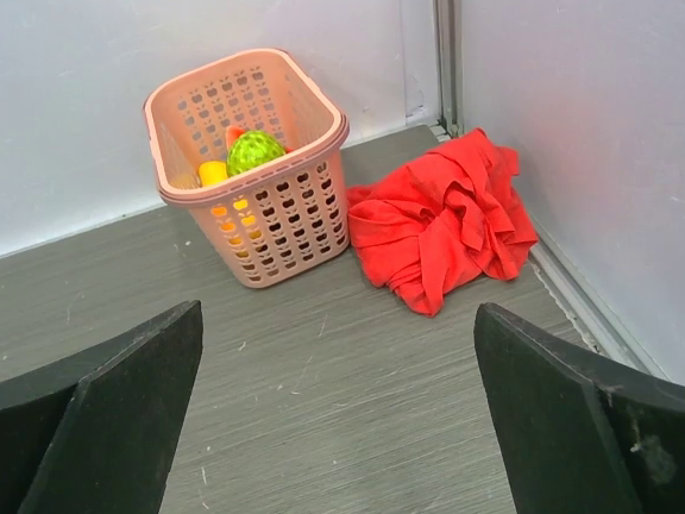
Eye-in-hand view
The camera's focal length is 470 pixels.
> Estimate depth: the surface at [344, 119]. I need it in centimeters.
46.1 centimetres
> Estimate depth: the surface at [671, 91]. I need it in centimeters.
32.7 centimetres
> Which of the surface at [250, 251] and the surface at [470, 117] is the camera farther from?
The surface at [470, 117]
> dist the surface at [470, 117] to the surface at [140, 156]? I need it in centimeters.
49.6 centimetres
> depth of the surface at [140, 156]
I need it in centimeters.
69.7 centimetres
